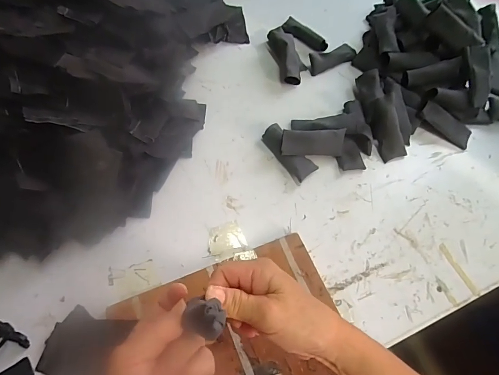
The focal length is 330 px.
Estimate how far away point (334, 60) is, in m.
0.63
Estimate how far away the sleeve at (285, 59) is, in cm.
63.6
